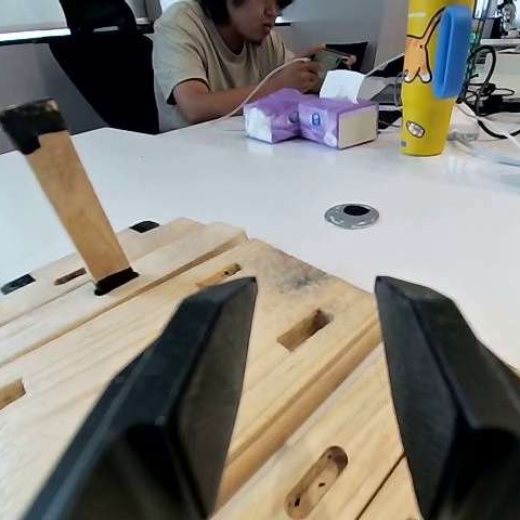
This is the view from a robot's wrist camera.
More than 5 centimeters wide: is that true of the purple packet at (271, 116)?
Answer:
yes
Find the distance between the purple packet at (271, 116) and the camera. Tell me briefly.
Answer:
About 60.9 centimeters.
